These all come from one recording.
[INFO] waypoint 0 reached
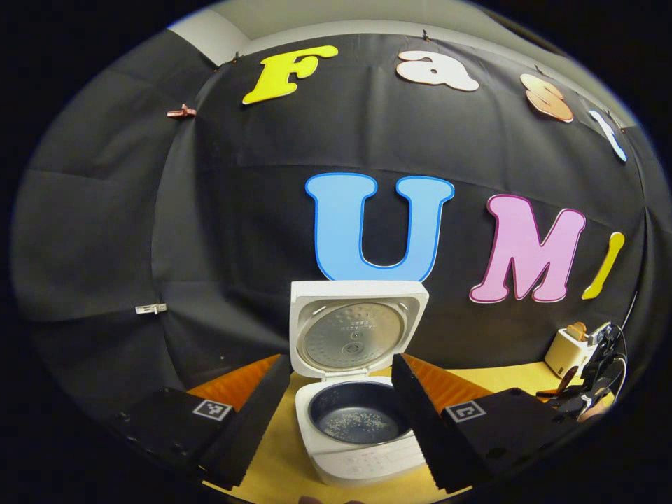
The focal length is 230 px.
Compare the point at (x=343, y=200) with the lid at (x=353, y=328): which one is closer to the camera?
the lid at (x=353, y=328)
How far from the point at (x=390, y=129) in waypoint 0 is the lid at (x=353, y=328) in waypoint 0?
around 18.8 in
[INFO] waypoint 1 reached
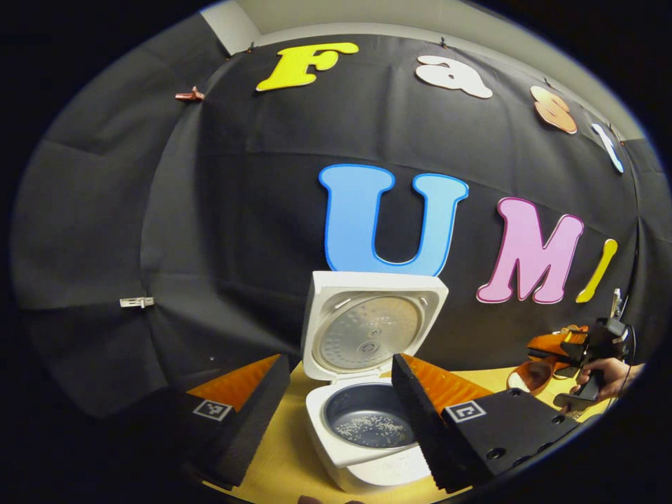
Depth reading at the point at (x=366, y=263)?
around 19.0 in
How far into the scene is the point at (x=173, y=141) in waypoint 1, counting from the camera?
around 18.4 in
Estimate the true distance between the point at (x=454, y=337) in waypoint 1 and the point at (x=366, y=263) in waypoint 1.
around 13.7 in
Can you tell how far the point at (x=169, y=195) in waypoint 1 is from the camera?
around 19.2 in
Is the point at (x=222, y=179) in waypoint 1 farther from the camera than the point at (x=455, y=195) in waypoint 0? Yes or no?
yes
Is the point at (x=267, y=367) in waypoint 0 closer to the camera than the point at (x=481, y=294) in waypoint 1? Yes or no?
yes
